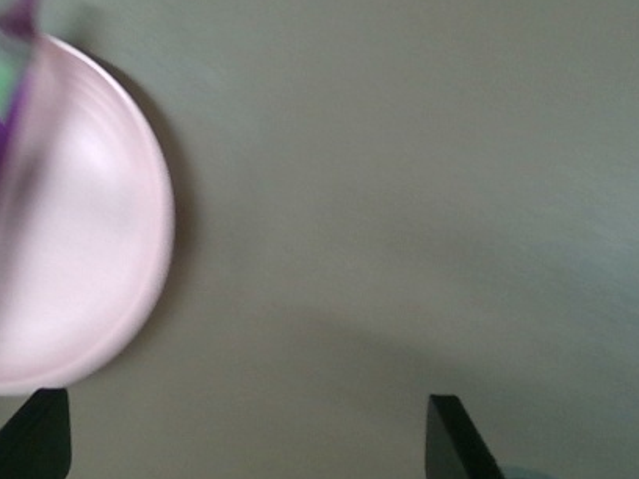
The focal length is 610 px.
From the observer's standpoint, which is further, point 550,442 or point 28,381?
point 550,442

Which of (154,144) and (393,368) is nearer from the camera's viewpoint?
(154,144)

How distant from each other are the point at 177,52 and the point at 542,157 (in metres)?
0.209

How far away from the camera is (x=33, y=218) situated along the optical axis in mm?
335

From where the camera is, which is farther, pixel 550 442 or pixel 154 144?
pixel 550 442

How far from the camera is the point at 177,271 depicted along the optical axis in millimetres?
344

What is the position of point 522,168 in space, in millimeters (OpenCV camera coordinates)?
(110, -39, 335)

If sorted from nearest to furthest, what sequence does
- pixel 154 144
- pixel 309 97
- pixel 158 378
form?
pixel 154 144, pixel 309 97, pixel 158 378

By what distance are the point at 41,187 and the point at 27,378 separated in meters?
0.107

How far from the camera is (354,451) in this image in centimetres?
35.7

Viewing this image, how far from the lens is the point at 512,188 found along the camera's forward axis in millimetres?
336

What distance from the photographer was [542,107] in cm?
33.0

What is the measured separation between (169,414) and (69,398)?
0.060 meters

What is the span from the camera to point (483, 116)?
13.05 inches

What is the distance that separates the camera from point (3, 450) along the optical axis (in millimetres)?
120

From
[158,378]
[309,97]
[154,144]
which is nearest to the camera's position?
[154,144]

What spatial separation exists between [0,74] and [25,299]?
13.0 centimetres

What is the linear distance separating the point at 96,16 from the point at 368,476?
0.997 feet

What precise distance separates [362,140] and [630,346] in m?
0.187

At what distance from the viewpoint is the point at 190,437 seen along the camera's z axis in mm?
357

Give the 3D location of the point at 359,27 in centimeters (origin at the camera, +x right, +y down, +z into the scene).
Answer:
(2.2, -11.6, 32.6)

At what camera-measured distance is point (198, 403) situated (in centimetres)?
35.4

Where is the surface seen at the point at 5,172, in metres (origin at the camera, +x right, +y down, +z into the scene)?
(-0.162, -0.034, 0.302)
